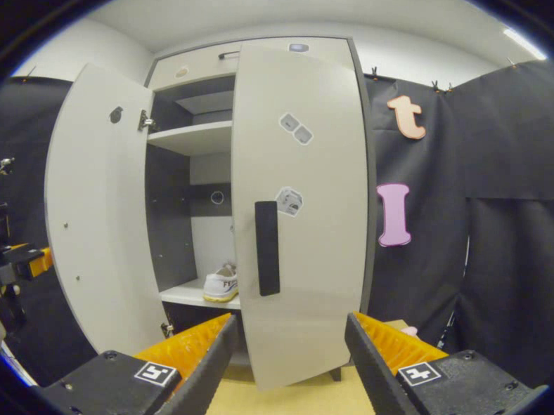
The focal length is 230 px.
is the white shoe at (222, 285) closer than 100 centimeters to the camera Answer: Yes
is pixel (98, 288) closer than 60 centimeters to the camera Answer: Yes
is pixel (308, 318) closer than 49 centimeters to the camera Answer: Yes
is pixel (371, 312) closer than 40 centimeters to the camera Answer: No
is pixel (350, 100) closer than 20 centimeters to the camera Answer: No
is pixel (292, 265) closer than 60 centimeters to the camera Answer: Yes
